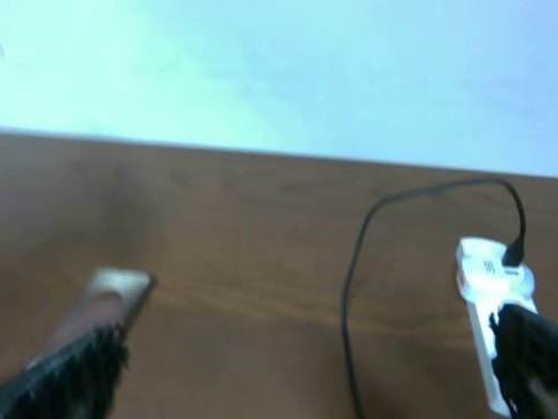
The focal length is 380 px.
<question>What's the camera depth reading for the spot at pixel 550,116 in cm?</question>
<answer>55.5 cm</answer>
<question>What's the camera depth reading for the spot at pixel 538,215 in cm?</question>
<answer>52.6 cm</answer>
<question>What's the camera depth reading for the spot at pixel 88,306 in cm?</question>
<answer>42.7 cm</answer>
